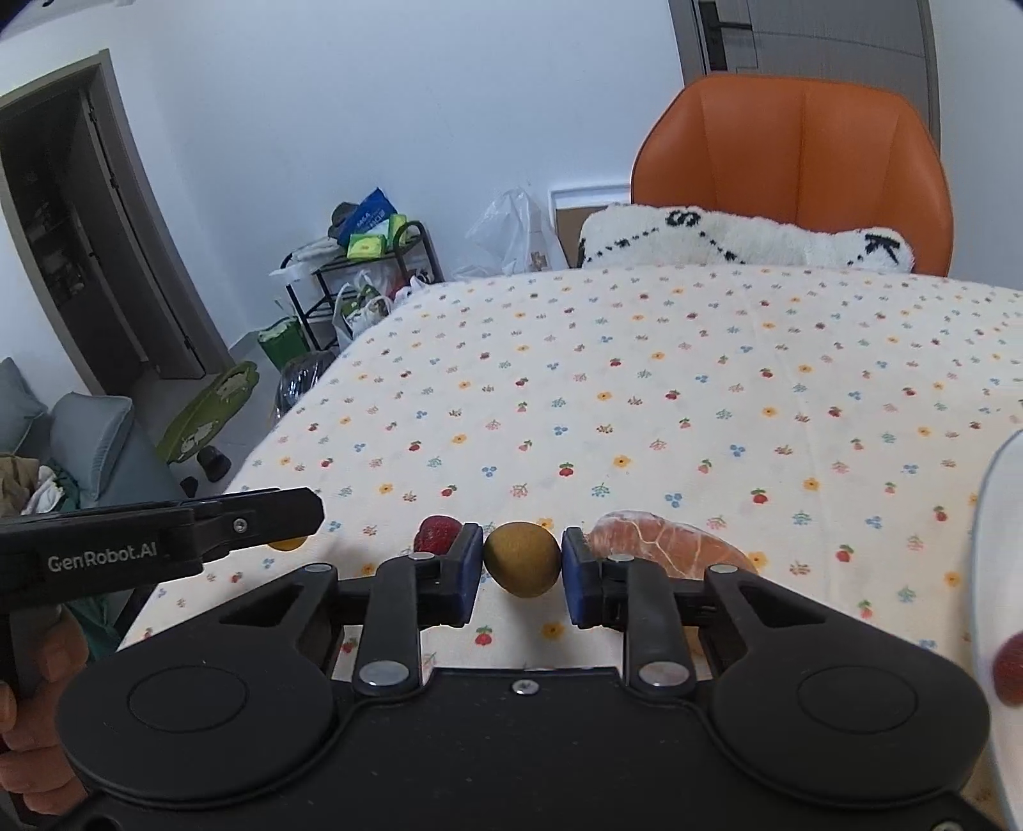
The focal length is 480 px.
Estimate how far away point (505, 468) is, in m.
0.231
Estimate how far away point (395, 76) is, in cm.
130.6
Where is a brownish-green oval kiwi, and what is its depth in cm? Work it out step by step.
Pixel: (523, 566)
Opposite edges: (522, 522), (522, 598)
Size in the image = 598 - 522 = 76 px
Actual size ~ 2.1 cm
Distance from the camera = focal length * actual size / size in the image = 480 * 2.1 / 76 = 13.3 cm
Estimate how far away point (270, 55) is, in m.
1.269
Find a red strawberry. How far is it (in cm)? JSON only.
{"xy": [437, 532], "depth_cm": 18.1}
